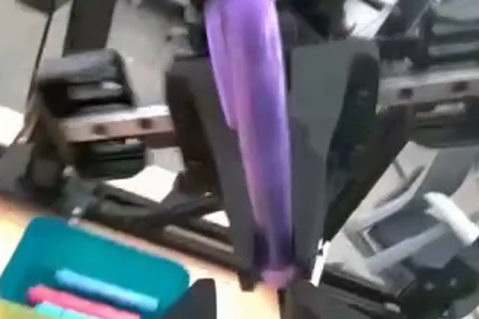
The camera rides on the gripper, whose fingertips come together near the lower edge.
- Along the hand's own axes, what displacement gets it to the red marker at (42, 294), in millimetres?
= left 190, down 190 and forward 348
